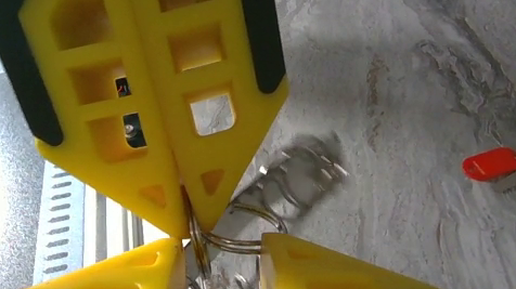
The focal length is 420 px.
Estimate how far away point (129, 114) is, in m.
0.082
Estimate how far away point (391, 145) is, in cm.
37.4
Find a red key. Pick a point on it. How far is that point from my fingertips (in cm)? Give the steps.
Where the fingertips would meet: pixel (223, 255), depth ≈ 9.3 cm
Red key: pixel (497, 162), depth ≈ 34.3 cm
Forward = object depth - fingertip depth = 34.3 - 9.3 = 25.0 cm
Right of the fingertips ≈ 22.7 cm
Down from the fingertips ≈ 2.0 cm
Total distance = √(forward² + right² + down²) = √(25.0² + 22.7² + 2.0²) = 33.8 cm
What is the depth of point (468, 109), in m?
0.390
